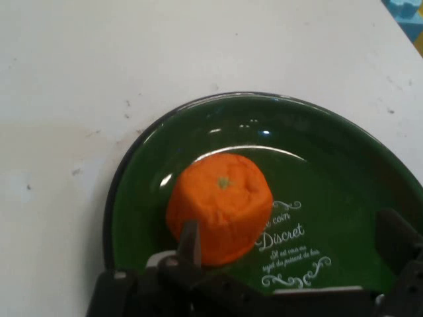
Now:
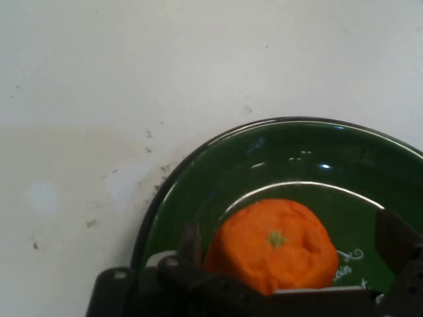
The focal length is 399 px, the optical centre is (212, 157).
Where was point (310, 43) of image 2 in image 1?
[274, 31]
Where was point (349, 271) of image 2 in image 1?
[288, 217]
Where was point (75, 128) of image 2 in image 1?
[62, 95]
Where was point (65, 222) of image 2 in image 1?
[54, 170]
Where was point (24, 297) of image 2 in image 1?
[20, 226]
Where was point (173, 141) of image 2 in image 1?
[148, 110]
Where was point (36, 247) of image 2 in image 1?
[29, 189]
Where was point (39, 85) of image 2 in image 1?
[32, 58]
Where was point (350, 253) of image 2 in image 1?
[290, 204]
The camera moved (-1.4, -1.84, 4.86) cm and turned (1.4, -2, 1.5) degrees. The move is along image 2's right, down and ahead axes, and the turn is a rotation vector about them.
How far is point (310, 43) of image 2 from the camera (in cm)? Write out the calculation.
Same point in image 1: (274, 31)
Lens distortion: small
Corrected for the turn = (274, 31) rotated by (-1.4, 2, -1.5) degrees = (285, 39)
Shift in x = 285 − 310 = -25 px
Pixels from centre = 285 − 212 = 73 px
Depth = (focal length × move right − pixels from centre × move ahead) / shift = (399 × (-1.4) − 73 × 4.86) / (-25) = (-558.6 − 354.78) / (-25) = -913.38 / (-25) = 36.5 cm
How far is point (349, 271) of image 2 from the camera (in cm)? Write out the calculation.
Same point in image 1: (288, 217)
Lens distortion: small
Corrected for the turn = (288, 217) rotated by (-1.4, 2, -1.5) degrees = (305, 225)
Shift in y = 225 − 271 = -46 px
Pixels from centre = 225 − 157 = 68 px
Depth = (focal length × move down − pixels from centre × move ahead) / shift = (399 × (-1.84) − 68 × 4.86) / (-46) = (-734.16 − 330.48) / (-46) = -1064.64 / (-46) = 23.1 cm
